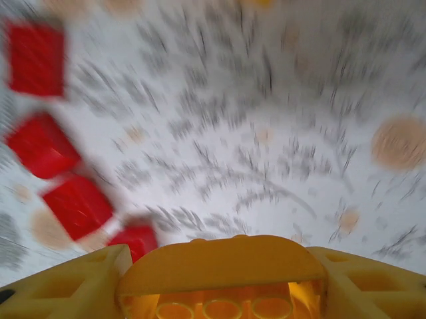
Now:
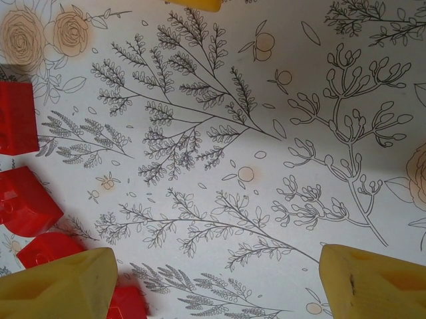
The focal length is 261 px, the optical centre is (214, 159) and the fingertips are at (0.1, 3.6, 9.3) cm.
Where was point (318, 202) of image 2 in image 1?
[311, 159]
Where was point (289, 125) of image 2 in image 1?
[299, 100]
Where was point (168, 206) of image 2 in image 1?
[190, 157]
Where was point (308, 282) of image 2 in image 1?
[294, 220]
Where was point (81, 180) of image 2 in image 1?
[107, 129]
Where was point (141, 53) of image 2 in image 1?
[187, 25]
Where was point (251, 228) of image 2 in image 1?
[258, 177]
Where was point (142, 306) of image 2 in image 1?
[153, 243]
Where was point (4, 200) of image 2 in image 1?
[32, 142]
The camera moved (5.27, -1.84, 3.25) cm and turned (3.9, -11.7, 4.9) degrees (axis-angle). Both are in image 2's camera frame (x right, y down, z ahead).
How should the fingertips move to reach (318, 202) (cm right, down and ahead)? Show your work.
Match in image 1: (311, 159)
Lens distortion: small
With the camera's turn undone = (311, 159) rotated by (-3.9, 11.7, -4.9) degrees = (378, 166)
Parallax in x = 378 - 318 = 60 px
Pixels from centre = 378 - 214 = 164 px
Depth = (focal length · move right - pixels from centre · move ahead) / parallax = (261 · 5.27 - 164 · 3.25) / 60 = (1375.47 - 533) / 60 = 842.47 / 60 = 14.0 cm
Right of the camera = (x - centre x) · depth / focal length = (318 - 214) · 14.0 / 261 = 5.6 cm
Down from the camera = (y - centre y) · depth / focal length = (202 - 159) · 14.0 / 261 = 2.3 cm
Offset = (right, down, depth) - fingertips = (5.6, 2.3, 14.0) - (0.1, 3.6, 9.3) = (5.5, -1.3, 4.7) cm
Would the fingertips close on that exact spot? no
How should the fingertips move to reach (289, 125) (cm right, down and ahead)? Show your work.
Match in image 1: (299, 100)
Lens distortion: small
With the camera's turn undone = (299, 100) rotated by (-3.9, 11.7, -4.9) degrees = (356, 104)
Parallax in x = 356 - 289 = 67 px
Pixels from centre = 356 - 214 = 142 px
Depth = (focal length · move right - pixels from centre · move ahead) / parallax = (261 · 5.27 - 142 · 3.25) / 67 = (1375.47 - 461.5) / 67 = 913.97 / 67 = 13.6 cm
Right of the camera = (x - centre x) · depth / focal length = (289 - 214) · 13.6 / 261 = 3.9 cm
Down from the camera = (y - centre y) · depth / focal length = (125 - 159) · 13.6 / 261 = -1.8 cm
Offset = (right, down, depth) - fingertips = (3.9, -1.8, 13.6) - (0.1, 3.6, 9.3) = (3.8, -5.4, 4.3) cm
Would the fingertips close on that exact spot? no
